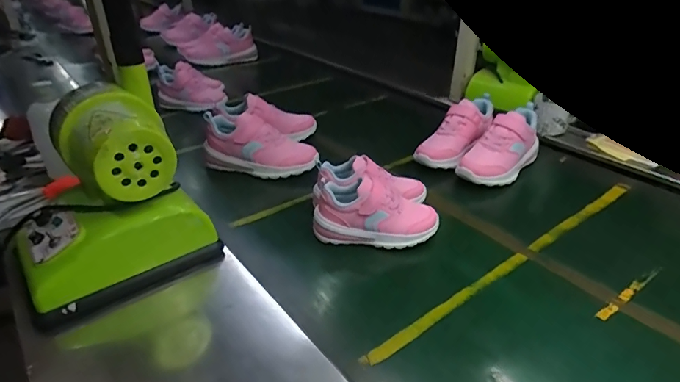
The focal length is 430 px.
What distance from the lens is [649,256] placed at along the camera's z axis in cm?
91.3

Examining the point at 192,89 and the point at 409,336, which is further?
the point at 192,89

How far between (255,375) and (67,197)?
0.386 m

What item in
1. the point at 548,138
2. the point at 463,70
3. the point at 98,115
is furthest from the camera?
the point at 463,70

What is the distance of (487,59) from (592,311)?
0.730m

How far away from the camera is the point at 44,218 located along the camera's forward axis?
0.565m

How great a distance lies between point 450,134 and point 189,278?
1.898ft

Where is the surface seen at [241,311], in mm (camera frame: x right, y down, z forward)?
(-118, 145, 516)

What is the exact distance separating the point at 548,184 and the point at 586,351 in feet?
2.214

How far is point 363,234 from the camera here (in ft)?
2.212

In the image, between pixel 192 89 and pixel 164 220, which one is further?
pixel 192 89

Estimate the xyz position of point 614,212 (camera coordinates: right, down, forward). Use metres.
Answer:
(0.590, 0.047, 0.928)

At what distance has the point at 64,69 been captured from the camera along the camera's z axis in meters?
1.531

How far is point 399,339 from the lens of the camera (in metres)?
0.534

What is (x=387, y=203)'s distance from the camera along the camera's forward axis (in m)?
0.667

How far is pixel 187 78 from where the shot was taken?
1.146m

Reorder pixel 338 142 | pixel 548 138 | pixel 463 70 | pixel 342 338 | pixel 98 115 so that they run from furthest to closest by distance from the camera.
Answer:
pixel 338 142
pixel 463 70
pixel 548 138
pixel 342 338
pixel 98 115

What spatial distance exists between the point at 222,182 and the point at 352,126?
1.585 ft

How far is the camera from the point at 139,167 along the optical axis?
1.716 feet

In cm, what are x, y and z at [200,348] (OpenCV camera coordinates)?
(-22.2, 25.0, 68.3)

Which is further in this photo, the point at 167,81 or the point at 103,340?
the point at 167,81

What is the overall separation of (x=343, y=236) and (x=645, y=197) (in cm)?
67.4

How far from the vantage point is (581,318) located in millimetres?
569
